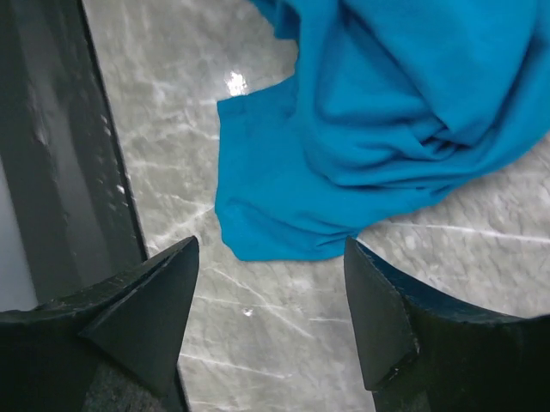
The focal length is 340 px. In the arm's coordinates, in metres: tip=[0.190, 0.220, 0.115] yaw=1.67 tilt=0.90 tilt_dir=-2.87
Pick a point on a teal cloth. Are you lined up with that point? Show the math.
Teal cloth: pixel (411, 99)
Where the gripper would land if lowered straight down: (301, 231)
Error right in the image: about 0.066 m
Error up in the image: about 0.075 m
Image right, in the arm's axes = (cos(yaw), sin(yaw)) = (cos(1.67), sin(1.67)) = (-0.099, 0.995)
Image up, in the arm's axes = (-sin(yaw), cos(yaw)) = (-0.995, -0.099)
Move = error right * image right + error up * image up = 0.066 * (-0.099, 0.995) + 0.075 * (-0.995, -0.099) = (-0.081, 0.058) m
Target = tip + move = (0.190, 0.220) + (-0.081, 0.058) = (0.109, 0.278) m
Length of the move = sqrt((-0.081)^2 + 0.058^2) = 0.100 m
Lined up (within 0.02 m)? 0.100 >= 0.02, so no
